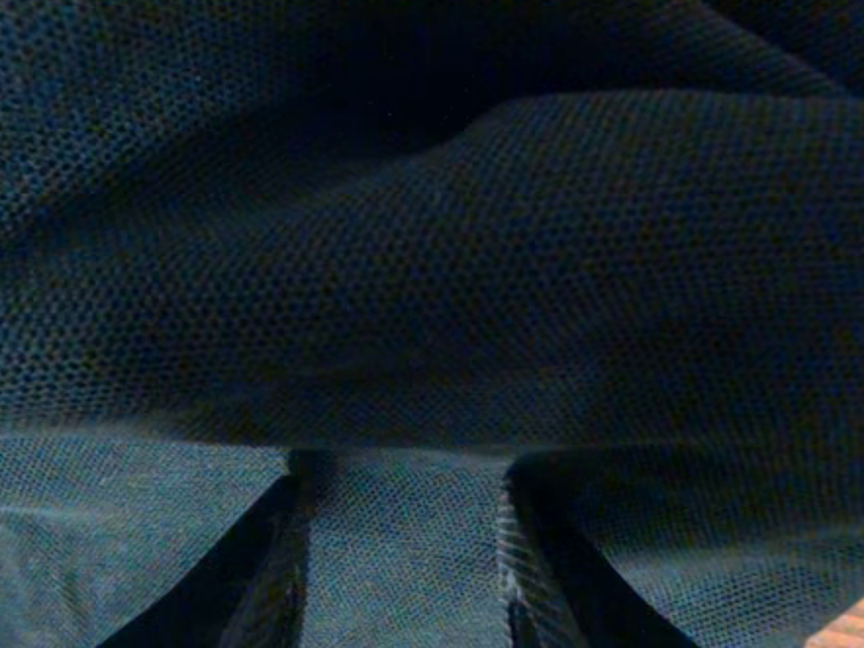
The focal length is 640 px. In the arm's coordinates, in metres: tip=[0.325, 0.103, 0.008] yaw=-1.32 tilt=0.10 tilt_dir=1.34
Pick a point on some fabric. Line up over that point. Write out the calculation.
Fabric: pixel (324, 245)
Spot straight below the gripper: (407, 490)
Error right in the image: about -0.007 m
Error up in the image: about 0.048 m
Image right, in the arm's axes = (cos(yaw), sin(yaw)) = (cos(-1.32), sin(-1.32)) = (0.248, -0.969)
Image up, in the arm's axes = (-sin(yaw), cos(yaw)) = (0.969, 0.248)
Move = error right * image right + error up * image up = -0.007 * (0.248, -0.969) + 0.048 * (0.969, 0.248) = (0.045, 0.019) m
New position = tip + move = (0.325, 0.103) + (0.045, 0.019) = (0.370, 0.122) m
Length of the move = sqrt(0.045^2 + 0.019^2) = 0.049 m
Lined up before the move (within 0.02 m)? 0.049 >= 0.02, so no
